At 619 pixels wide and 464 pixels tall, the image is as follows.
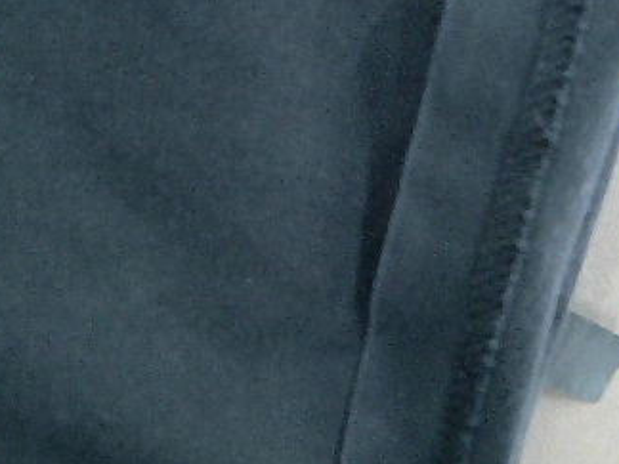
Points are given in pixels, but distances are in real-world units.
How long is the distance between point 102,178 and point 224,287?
1.00 inches

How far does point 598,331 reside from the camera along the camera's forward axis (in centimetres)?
17.3

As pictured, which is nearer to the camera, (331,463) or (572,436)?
(331,463)

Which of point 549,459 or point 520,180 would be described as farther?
point 549,459

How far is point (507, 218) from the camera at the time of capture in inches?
5.75

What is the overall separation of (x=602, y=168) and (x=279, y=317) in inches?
2.54

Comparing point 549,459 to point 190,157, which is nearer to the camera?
point 190,157

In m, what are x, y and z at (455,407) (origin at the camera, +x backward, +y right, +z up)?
(-0.147, 0.025, -0.030)

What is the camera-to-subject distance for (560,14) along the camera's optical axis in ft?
0.483

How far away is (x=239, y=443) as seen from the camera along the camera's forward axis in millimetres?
138

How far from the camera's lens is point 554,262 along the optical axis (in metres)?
0.145

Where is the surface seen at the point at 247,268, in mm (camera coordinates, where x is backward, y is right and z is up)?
(-143, -10, -6)

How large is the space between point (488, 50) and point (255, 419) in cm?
7.3

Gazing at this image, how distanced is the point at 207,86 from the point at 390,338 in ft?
0.170

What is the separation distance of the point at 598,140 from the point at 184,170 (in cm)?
6.9

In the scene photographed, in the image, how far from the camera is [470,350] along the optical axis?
147 millimetres

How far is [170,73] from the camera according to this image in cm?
13.8

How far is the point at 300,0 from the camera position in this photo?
5.70 inches

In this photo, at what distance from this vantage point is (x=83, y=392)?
129 millimetres

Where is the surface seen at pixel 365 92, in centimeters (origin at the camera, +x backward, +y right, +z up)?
(-14.9, 1.0, 2.4)
